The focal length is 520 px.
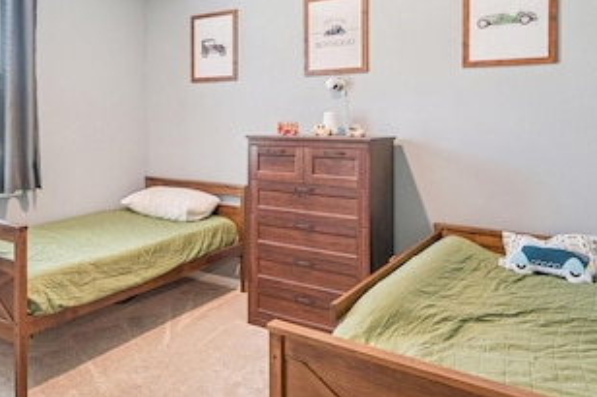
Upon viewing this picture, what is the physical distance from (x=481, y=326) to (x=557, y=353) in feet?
0.83

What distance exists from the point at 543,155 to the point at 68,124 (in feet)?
9.93

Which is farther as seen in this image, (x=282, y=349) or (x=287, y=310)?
(x=287, y=310)

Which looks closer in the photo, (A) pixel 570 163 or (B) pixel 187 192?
(A) pixel 570 163

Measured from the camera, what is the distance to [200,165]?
4.10 m

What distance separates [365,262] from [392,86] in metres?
1.14

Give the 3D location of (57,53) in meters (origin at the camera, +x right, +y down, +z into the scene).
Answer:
(-1.74, -1.05, 3.39)

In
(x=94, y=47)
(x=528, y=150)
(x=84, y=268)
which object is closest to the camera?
(x=84, y=268)

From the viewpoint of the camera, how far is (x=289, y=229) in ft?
10.6

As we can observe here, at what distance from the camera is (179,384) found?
2.58 meters

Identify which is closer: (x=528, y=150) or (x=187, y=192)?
(x=528, y=150)

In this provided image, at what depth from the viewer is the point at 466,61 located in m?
3.16

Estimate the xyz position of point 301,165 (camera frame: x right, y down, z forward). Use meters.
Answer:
(-0.01, -0.21, 3.13)

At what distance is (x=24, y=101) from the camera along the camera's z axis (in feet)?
9.99

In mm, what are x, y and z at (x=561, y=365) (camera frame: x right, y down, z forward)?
(768, 487, 1845)

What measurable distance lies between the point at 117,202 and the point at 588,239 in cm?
311

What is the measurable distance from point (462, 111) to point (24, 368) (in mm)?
2710

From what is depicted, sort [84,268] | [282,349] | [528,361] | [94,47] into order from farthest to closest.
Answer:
[94,47] → [84,268] → [528,361] → [282,349]

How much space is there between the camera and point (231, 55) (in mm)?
3843

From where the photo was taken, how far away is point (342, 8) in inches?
135

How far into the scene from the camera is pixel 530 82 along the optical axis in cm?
304

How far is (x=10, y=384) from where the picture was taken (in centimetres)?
242

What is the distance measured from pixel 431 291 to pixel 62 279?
1.71 m
